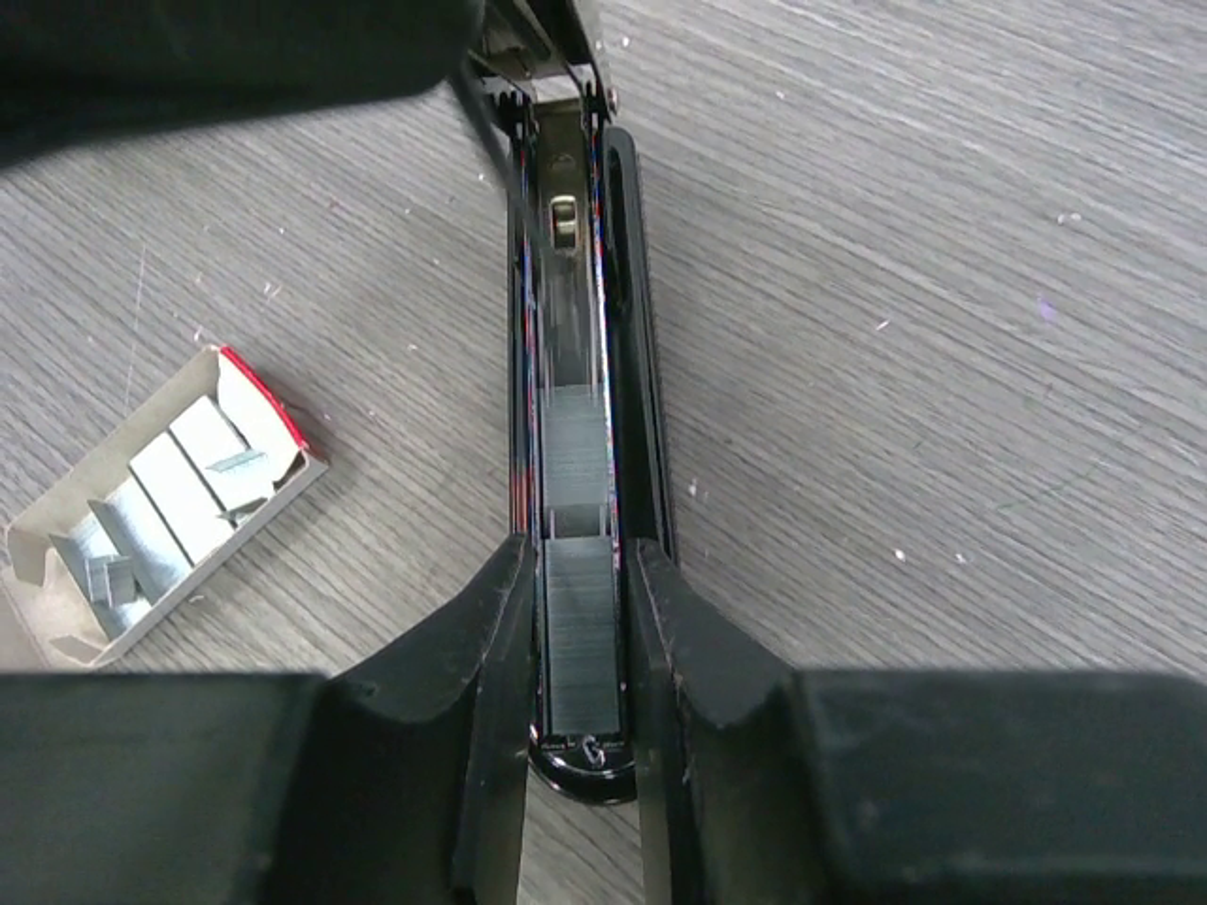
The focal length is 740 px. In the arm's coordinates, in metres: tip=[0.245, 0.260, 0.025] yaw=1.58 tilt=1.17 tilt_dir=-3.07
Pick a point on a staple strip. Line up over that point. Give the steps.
Staple strip: at (581, 632)
Going straight down, the gripper lands at: (582, 549)
Offset right in the picture ≈ 0.003 m
Offset up in the picture ≈ -0.017 m
Picture right, in the arm's axes = (cos(yaw), sin(yaw)) = (cos(1.58), sin(1.58)) = (-0.009, 1.000)
Picture up, in the arm's axes = (-sin(yaw), cos(yaw)) = (-1.000, -0.009)
Move = offset right × picture right + offset up × picture up = 0.003 × (-0.009, 1.000) + (-0.017) × (-1.000, -0.009) = (0.017, 0.003) m
New position = tip + move = (0.245, 0.260) + (0.017, 0.003) = (0.262, 0.263) m
Length of the move = √(0.017² + 0.003²) = 0.017 m
Lined up already (within 0.02 m)? 0.017 < 0.02, so yes
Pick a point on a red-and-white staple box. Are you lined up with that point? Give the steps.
Red-and-white staple box: at (161, 500)
Going straight down, the gripper lands at: (582, 549)
Offset right in the picture ≈ -0.105 m
Offset up in the picture ≈ 0.016 m
Picture right, in the arm's axes = (cos(yaw), sin(yaw)) = (cos(1.58), sin(1.58)) = (-0.009, 1.000)
Picture up, in the arm's axes = (-sin(yaw), cos(yaw)) = (-1.000, -0.009)
Move = offset right × picture right + offset up × picture up = -0.105 × (-0.009, 1.000) + 0.016 × (-1.000, -0.009) = (-0.015, -0.105) m
New position = tip + move = (0.245, 0.260) + (-0.015, -0.105) = (0.230, 0.155) m
Length of the move = √((-0.015)² + (-0.105)²) = 0.106 m
Lined up (within 0.02 m)? 0.106 ≥ 0.02, so no
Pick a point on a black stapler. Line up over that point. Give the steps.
Black stapler: at (578, 281)
Going straight down, the gripper lands at: (582, 549)
Offset right in the picture ≈ 0.002 m
Offset up in the picture ≈ 0.050 m
Picture right, in the arm's axes = (cos(yaw), sin(yaw)) = (cos(1.58), sin(1.58)) = (-0.009, 1.000)
Picture up, in the arm's axes = (-sin(yaw), cos(yaw)) = (-1.000, -0.009)
Move = offset right × picture right + offset up × picture up = 0.002 × (-0.009, 1.000) + 0.050 × (-1.000, -0.009) = (-0.050, 0.002) m
New position = tip + move = (0.245, 0.260) + (-0.050, 0.002) = (0.195, 0.262) m
Length of the move = √((-0.050)² + 0.002²) = 0.050 m
Lined up already (within 0.02 m)? 0.050 ≥ 0.02, so no
